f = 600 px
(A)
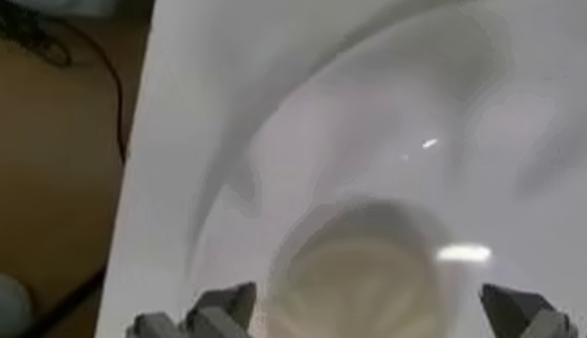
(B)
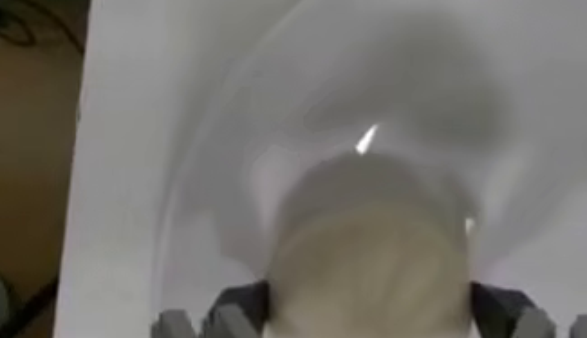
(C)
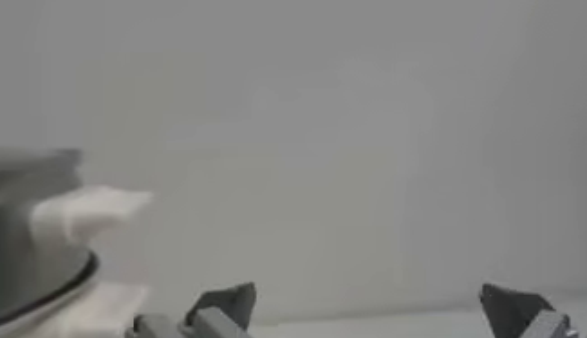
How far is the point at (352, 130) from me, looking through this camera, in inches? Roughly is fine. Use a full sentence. The depth of the point at (352, 130) is 26 in.
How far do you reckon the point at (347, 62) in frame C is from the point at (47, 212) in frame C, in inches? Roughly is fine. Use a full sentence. Between the point at (347, 62) in frame C and the point at (47, 212) in frame C, the distance is 16 in.
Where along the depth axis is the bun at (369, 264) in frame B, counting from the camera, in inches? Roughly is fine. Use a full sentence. The bun at (369, 264) in frame B has a depth from the camera of 9 in.
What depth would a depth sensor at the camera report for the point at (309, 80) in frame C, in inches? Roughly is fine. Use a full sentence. The point at (309, 80) in frame C sits 26 in from the camera.
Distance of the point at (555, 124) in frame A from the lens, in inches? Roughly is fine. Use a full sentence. The point at (555, 124) in frame A sits 10 in from the camera.
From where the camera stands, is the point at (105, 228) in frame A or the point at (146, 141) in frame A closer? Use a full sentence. Between the point at (105, 228) in frame A and the point at (146, 141) in frame A, the lens is nearest to the point at (146, 141) in frame A.
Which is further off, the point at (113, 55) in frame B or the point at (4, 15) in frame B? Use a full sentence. Checking the point at (113, 55) in frame B against the point at (4, 15) in frame B, the farther from the camera turns out to be the point at (4, 15) in frame B.
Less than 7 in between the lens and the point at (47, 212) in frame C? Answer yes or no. No.
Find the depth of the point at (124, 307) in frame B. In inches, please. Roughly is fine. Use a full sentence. The point at (124, 307) in frame B is at a depth of 10 in.
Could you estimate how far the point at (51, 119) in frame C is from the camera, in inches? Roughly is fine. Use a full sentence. The point at (51, 119) in frame C sits 27 in from the camera.
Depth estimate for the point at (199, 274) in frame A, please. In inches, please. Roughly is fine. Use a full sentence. The distance from the camera to the point at (199, 274) in frame A is 11 in.
